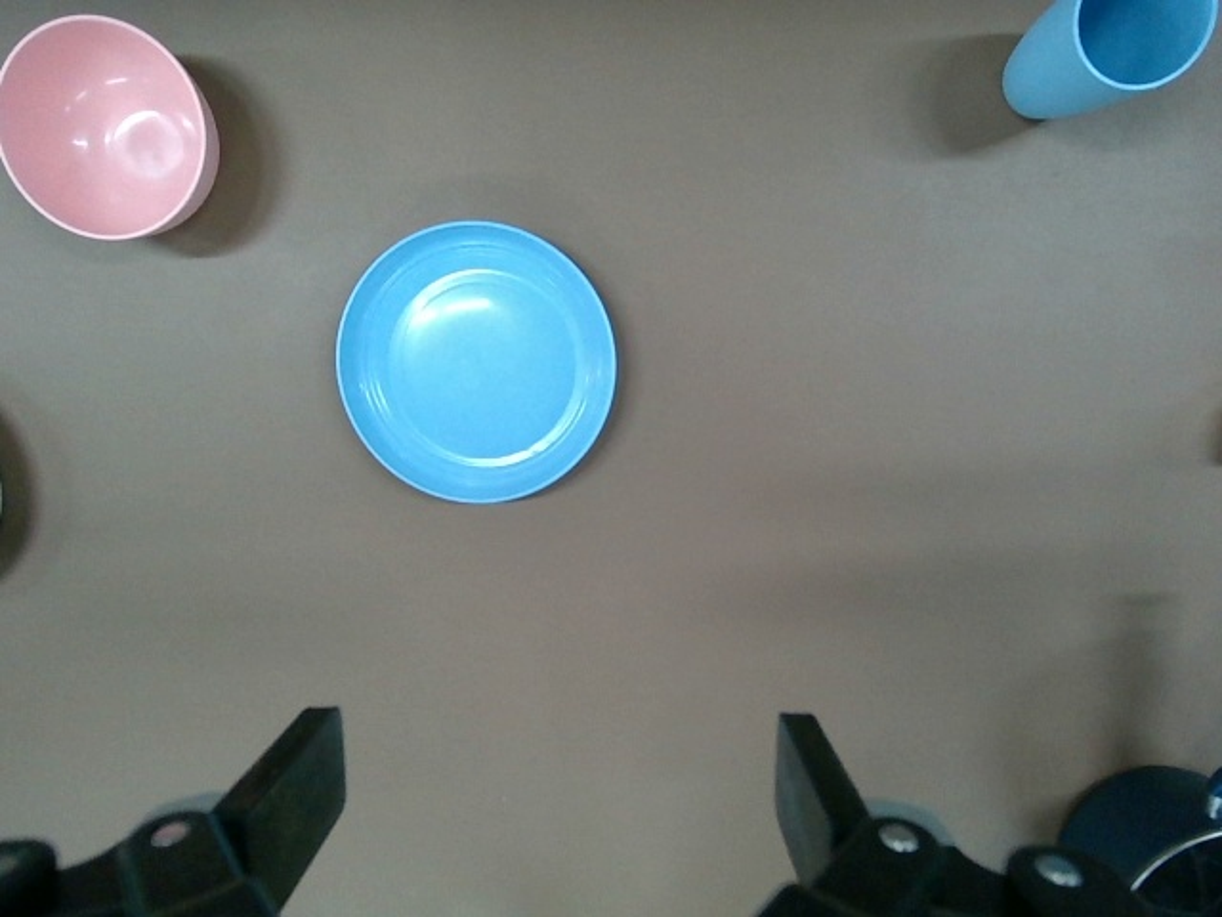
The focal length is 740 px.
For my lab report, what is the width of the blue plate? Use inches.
about 7.9 inches

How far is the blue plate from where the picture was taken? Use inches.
about 21.3 inches

